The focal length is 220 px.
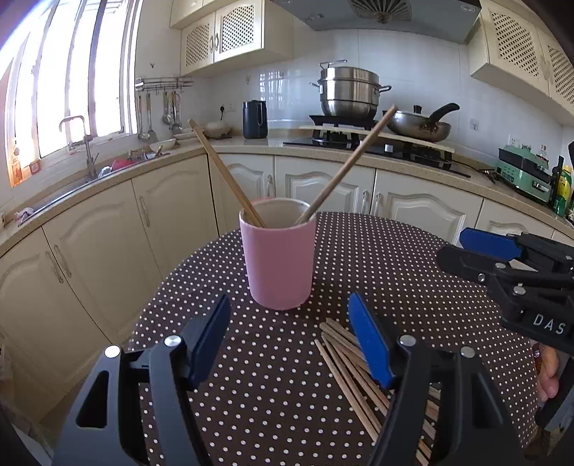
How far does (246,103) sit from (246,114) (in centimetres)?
6.8

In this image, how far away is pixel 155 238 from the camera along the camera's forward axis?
2.835 ft

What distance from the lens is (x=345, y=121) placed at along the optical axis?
83.7 centimetres

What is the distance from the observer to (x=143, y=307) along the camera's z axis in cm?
84.1

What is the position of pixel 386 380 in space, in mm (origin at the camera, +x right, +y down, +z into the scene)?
(35, 51, 58)

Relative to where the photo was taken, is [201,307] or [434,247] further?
[434,247]

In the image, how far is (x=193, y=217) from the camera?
3.446ft

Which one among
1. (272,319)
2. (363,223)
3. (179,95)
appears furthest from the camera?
(179,95)

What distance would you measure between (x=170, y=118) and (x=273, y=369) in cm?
165.3

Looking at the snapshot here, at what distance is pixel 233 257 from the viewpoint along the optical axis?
342 mm

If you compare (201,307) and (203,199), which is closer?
(201,307)

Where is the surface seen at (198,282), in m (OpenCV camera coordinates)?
(-0.124, 0.069, 0.289)

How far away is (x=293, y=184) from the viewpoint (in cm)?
87.6

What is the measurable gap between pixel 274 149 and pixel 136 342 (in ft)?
2.644

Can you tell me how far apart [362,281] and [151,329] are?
0.931 feet

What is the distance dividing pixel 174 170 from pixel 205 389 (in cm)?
94.1

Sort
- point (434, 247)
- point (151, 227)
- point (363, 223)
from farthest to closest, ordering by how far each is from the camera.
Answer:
point (151, 227)
point (363, 223)
point (434, 247)

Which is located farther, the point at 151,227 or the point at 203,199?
the point at 203,199

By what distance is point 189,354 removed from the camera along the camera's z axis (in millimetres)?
67

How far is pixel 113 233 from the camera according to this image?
0.672 metres

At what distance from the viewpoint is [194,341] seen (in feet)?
0.242

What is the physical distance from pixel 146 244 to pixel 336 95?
41.09 inches

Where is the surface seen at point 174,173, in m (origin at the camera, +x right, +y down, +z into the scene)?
(-0.508, -0.272, 0.881)
